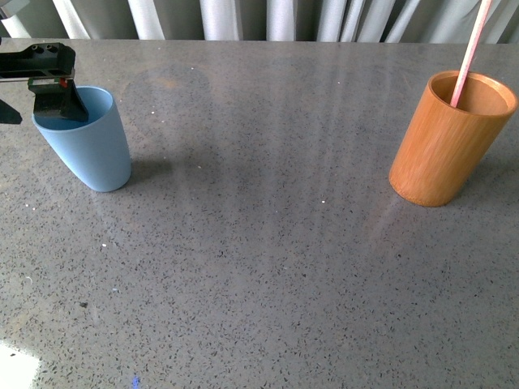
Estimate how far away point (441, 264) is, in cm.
33.7
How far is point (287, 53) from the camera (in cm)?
62.4
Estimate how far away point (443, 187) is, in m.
0.363
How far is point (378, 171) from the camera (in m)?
0.424
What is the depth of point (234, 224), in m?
0.363
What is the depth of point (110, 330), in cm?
28.9
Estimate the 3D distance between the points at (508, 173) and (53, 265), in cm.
56.9
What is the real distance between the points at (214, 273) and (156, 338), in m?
0.078
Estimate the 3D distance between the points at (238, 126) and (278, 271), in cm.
24.0
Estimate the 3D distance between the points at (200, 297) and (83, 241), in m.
0.149
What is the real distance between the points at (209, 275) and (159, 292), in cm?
5.1
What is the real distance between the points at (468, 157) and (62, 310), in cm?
43.0
